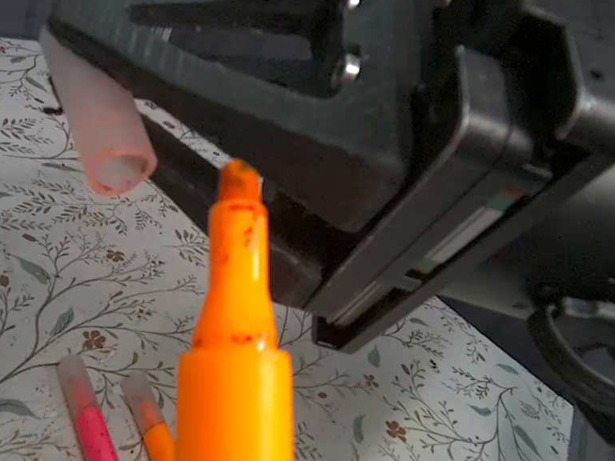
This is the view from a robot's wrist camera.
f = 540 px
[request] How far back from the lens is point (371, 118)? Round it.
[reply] 11cm
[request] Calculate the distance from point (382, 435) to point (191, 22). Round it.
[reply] 34cm
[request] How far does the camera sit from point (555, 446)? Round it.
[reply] 52cm
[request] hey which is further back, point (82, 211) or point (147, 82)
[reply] Point (82, 211)
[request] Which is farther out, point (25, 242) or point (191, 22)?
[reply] Point (25, 242)
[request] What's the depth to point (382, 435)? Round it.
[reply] 40cm
